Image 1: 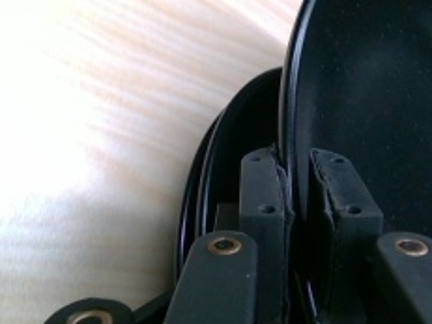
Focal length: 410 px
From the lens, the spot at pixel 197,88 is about 7.6 inches away.
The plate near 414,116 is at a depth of 7.5 inches.
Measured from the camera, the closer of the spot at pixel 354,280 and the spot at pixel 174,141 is the spot at pixel 354,280.
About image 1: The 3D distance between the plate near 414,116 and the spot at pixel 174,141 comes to 4.6 inches.
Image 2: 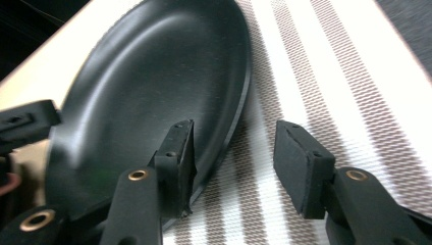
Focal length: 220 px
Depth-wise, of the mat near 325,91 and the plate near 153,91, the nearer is the mat.
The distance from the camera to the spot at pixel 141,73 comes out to 8.1 inches.
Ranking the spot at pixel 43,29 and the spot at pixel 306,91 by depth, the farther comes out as the spot at pixel 43,29.
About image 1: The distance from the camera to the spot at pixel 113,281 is 5.0 inches.
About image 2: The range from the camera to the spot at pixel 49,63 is 15.9 inches.
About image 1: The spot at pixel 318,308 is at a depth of 3.3 inches.
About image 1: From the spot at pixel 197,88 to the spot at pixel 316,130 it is 2.6 inches.
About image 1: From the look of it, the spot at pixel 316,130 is 6.0 inches from the camera.
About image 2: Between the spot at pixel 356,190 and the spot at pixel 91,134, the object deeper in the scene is the spot at pixel 91,134.
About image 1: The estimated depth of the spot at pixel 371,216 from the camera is 2.9 inches.
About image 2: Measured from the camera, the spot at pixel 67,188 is 7.1 inches away.
